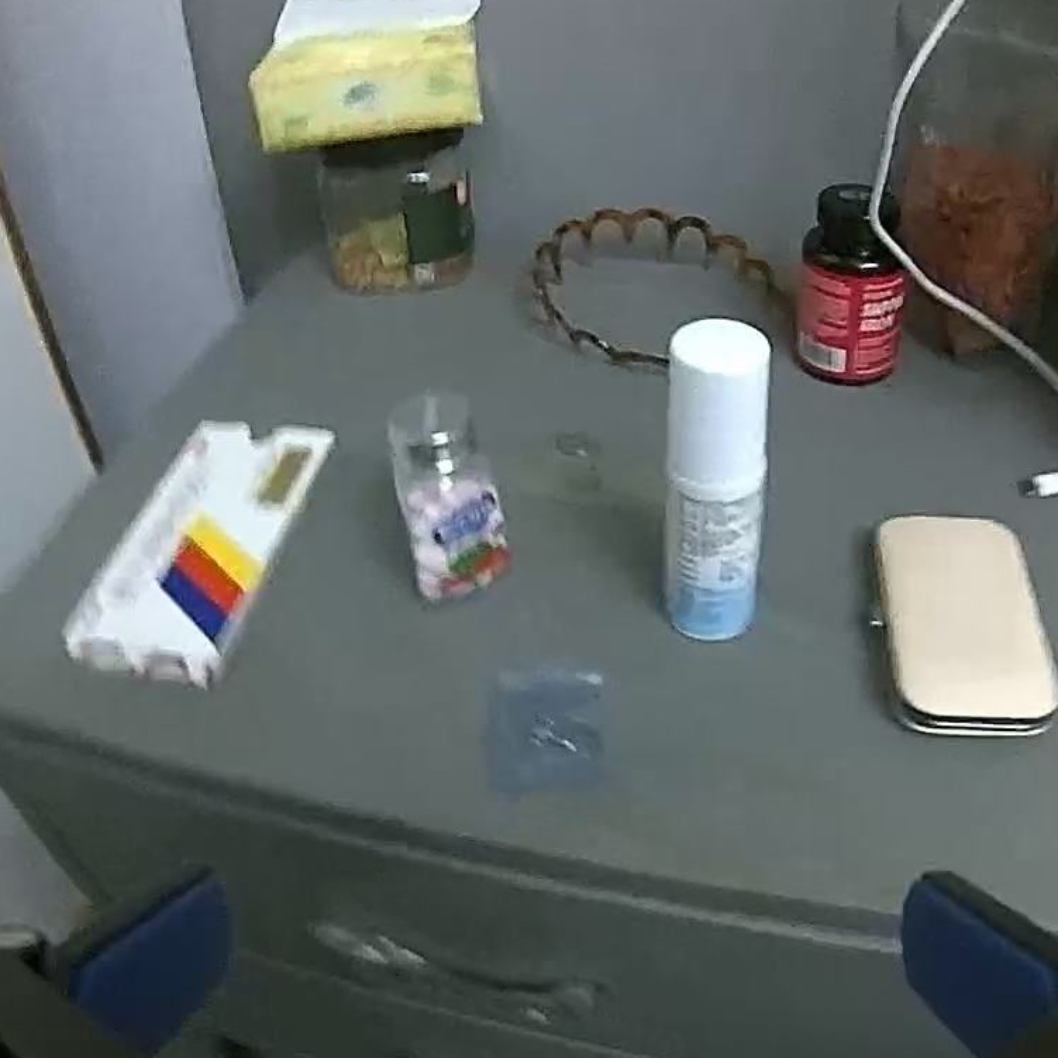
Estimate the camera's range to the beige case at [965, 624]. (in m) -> The depth is 0.367 meters.
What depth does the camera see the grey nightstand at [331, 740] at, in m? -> It's about 0.371 meters away.
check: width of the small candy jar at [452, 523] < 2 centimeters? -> nope
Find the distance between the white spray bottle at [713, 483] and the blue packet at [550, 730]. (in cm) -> My estimate is 10.3 centimeters.
